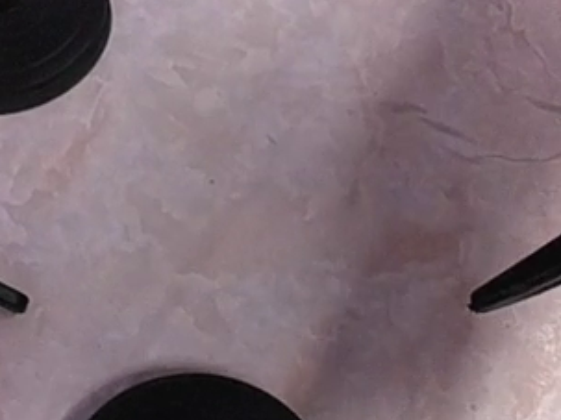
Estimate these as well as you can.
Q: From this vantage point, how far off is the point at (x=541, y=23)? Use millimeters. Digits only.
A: 393
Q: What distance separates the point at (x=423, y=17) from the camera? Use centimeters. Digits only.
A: 37.3
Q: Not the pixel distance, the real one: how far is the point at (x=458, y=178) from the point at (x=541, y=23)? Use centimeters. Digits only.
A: 14.6
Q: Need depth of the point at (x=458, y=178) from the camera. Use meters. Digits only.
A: 0.331
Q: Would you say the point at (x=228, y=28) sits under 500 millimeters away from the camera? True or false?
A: true
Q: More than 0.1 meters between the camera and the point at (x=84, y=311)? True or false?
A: true
